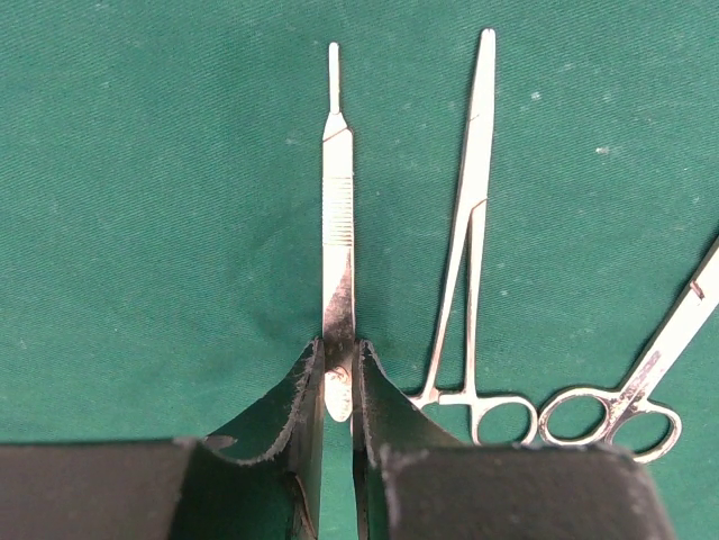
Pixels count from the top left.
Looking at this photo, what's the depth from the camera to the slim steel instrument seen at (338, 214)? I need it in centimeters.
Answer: 12.6
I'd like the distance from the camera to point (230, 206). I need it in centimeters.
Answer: 12.7
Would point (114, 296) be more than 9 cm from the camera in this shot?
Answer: Yes.
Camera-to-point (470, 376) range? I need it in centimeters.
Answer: 14.7
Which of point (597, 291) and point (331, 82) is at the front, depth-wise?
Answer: point (331, 82)
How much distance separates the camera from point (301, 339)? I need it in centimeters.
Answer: 14.5
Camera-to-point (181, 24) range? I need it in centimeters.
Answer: 10.8
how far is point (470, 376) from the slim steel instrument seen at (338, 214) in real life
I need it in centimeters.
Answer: 7.0
